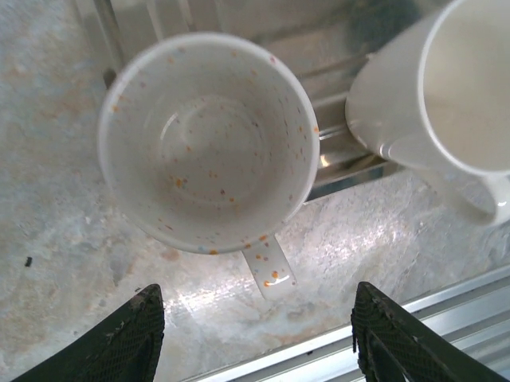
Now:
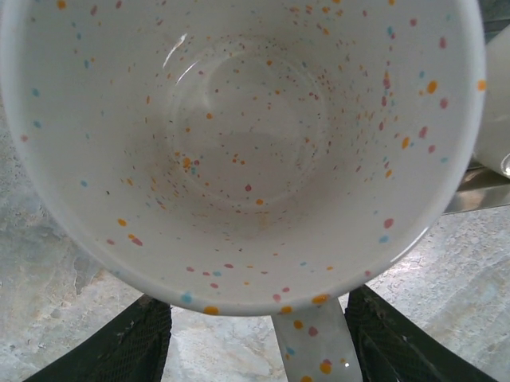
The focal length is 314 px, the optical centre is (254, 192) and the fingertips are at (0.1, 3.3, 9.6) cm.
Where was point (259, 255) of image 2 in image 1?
[234, 228]
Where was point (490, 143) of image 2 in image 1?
[372, 139]
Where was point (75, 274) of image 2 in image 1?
[111, 272]
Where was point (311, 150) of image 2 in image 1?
[259, 160]
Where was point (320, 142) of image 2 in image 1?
[265, 154]
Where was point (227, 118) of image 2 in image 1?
[200, 148]
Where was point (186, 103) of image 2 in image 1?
[171, 143]
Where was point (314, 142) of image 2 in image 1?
[260, 155]
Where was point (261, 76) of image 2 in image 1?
[218, 116]
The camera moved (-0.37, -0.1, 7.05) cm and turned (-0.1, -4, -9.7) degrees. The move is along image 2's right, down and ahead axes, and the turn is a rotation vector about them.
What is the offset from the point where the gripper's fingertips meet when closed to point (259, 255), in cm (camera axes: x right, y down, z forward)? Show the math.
In image 1: (234, 228)
Lens distortion: small
Without the rotation = (234, 228) rotated by (0.1, 4, 9.7) degrees = (250, 225)
Parallax in y = 225 - 255 = -30 px
Pixels from centre = 225 - 192 = 33 px
Depth = (focal length * move down - pixels from centre * move ahead) / parallax = (314 * (-0.1) - 33 * 7.05) / (-30) = (-31.4 - 232.65) / (-30) = -264.05 / (-30) = 8.8 cm
Right of the camera = (x - centre x) * depth / focal length = (259 - 254) * 8.8 / 314 = 0.1 cm
Down from the camera = (y - centre y) * depth / focal length = (255 - 192) * 8.8 / 314 = 1.8 cm
Offset = (right, down, depth) - fingertips = (0.1, 1.8, 8.8) - (0.1, 3.3, 9.6) = (0.0, -1.5, -0.8) cm
Would the fingertips close on that exact spot? maybe
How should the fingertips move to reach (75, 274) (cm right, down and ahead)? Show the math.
In image 1: (111, 272)
Lens distortion: small
Without the rotation = (111, 272) rotated by (0.1, 4, 9.7) degrees = (126, 246)
Parallax in x = 126 - 75 = 51 px
Pixels from centre = 126 - 254 = -128 px
Depth = (focal length * move right - pixels from centre * move ahead) / parallax = (314 * (-0.37) - (-128) * 7.05) / 51 = (-116.18 - (-902.4)) / 51 = 786.22 / 51 = 15.4 cm
Right of the camera = (x - centre x) * depth / focal length = (75 - 254) * 15.4 / 314 = -8.8 cm
Down from the camera = (y - centre y) * depth / focal length = (274 - 192) * 15.4 / 314 = 4.0 cm
Offset = (right, down, depth) - fingertips = (-8.8, 4.0, 15.4) - (0.1, 3.3, 9.6) = (-8.9, 0.7, 5.8) cm
Would the fingertips close on that exact spot? no
